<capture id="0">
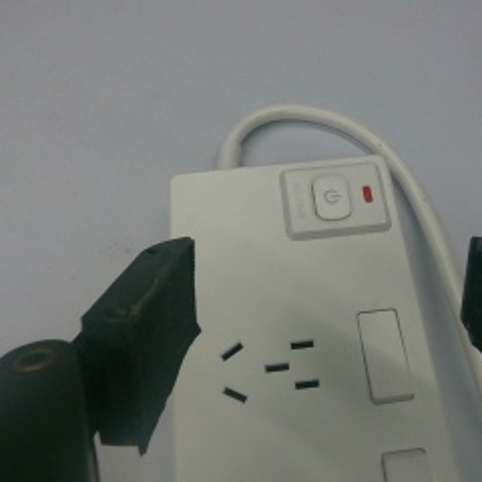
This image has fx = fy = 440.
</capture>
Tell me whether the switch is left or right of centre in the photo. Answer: right
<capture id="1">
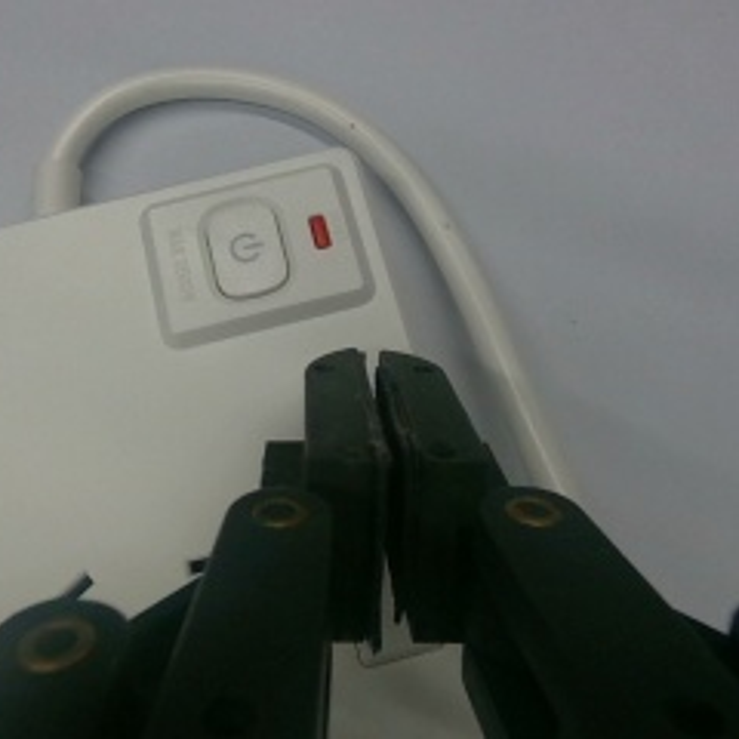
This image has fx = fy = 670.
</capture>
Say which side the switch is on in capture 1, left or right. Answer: left
